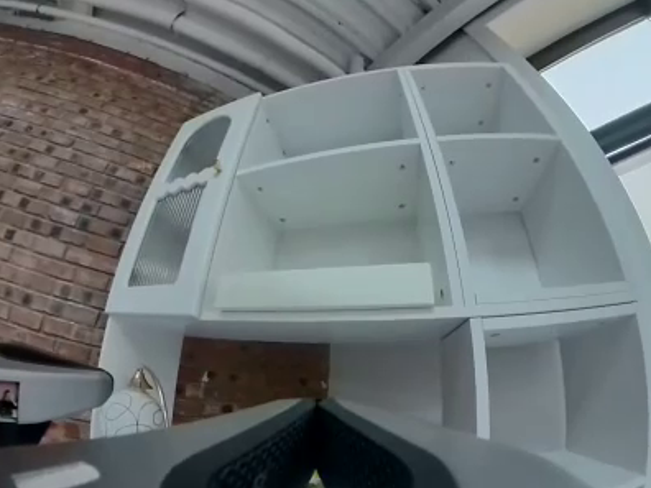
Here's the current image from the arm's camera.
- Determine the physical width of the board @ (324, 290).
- Around 6.0 cm across.
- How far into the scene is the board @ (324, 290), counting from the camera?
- About 33.7 cm.
